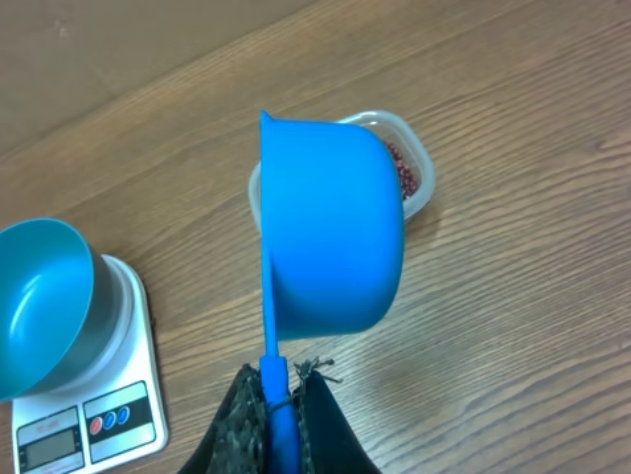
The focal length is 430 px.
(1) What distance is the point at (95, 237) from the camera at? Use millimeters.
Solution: 505 mm from the camera.
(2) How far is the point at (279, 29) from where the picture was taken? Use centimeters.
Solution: Looks like 59.6 cm.
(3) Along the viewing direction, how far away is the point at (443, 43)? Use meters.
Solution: Depth: 0.521 m.
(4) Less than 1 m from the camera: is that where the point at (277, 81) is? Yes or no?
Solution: Yes.
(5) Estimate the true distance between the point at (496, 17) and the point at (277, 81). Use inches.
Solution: Around 10.8 in.
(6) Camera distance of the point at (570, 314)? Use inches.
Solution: Close to 14.3 in.
